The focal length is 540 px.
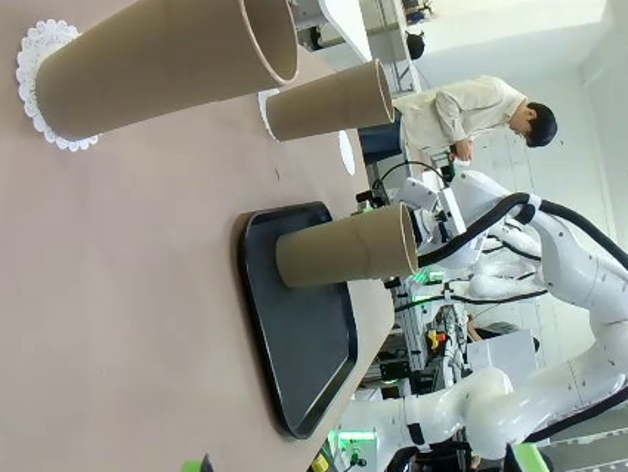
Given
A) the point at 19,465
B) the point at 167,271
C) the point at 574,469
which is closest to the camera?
the point at 19,465

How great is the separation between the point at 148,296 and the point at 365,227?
277mm

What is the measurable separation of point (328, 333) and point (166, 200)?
42.5cm

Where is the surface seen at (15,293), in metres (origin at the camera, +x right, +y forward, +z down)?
(-0.171, 0.272, 0.029)

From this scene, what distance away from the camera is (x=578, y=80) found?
4.286 metres

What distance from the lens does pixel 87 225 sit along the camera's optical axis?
1.131ft

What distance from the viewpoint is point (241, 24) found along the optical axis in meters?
0.254

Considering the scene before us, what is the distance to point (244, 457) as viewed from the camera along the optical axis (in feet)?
1.595

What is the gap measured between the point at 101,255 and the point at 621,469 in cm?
428.4

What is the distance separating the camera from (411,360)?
11.482ft

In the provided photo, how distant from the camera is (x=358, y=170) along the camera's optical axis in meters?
1.246

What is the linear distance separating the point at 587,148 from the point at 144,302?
188.54 inches

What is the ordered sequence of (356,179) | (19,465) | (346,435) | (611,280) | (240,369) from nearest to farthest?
1. (19,465)
2. (240,369)
3. (611,280)
4. (346,435)
5. (356,179)

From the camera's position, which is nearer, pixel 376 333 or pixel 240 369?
pixel 240 369

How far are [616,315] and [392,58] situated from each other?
3295 mm

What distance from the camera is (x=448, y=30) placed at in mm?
3795

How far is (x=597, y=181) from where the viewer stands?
4353 millimetres

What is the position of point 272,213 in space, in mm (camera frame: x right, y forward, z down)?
(-49, 629, -26)

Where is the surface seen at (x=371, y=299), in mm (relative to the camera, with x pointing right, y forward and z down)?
(120, 1112, 133)

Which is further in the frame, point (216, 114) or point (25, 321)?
point (216, 114)

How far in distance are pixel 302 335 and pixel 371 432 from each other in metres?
0.462

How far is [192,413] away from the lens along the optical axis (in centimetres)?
42.3

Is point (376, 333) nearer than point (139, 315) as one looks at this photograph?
No
